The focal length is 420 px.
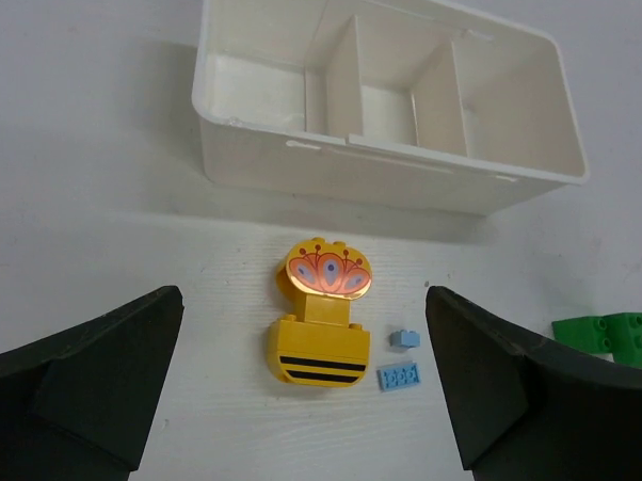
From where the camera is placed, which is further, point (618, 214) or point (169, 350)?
point (618, 214)

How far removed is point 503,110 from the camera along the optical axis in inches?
15.34

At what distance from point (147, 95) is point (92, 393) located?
278mm

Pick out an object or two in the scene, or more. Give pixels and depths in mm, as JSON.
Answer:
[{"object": "yellow brick", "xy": [318, 352], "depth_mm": 265}]

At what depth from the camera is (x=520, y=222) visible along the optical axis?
40.0 centimetres

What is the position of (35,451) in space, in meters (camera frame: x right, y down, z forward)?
(-0.051, 0.038, 0.074)

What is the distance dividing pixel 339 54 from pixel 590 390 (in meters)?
0.332

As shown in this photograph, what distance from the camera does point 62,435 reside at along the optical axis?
81mm

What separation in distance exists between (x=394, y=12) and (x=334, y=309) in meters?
0.229

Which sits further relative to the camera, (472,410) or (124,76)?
(124,76)

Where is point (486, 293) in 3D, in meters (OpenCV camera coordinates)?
(0.145, 0.047, 0.361)

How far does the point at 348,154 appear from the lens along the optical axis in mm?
260

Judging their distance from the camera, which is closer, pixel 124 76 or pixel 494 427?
pixel 494 427

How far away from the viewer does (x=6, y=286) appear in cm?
24.9

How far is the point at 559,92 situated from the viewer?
33.7cm

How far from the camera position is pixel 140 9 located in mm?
338

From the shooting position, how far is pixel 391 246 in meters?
0.344

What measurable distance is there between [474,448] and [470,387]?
0.051ft
